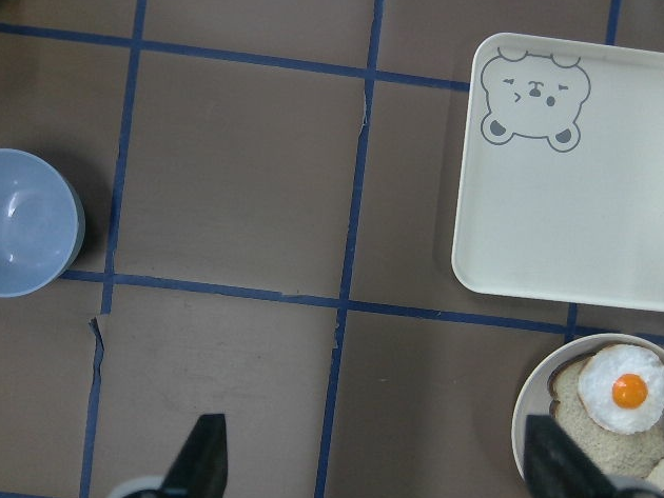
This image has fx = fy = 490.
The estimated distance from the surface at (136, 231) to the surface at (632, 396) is 524 millimetres.
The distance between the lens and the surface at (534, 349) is 509 millimetres.
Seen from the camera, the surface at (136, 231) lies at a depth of 498 millimetres.
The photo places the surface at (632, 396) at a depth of 480 millimetres.
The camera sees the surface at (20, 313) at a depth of 497 millimetres.
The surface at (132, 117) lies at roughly 496 millimetres from the camera.
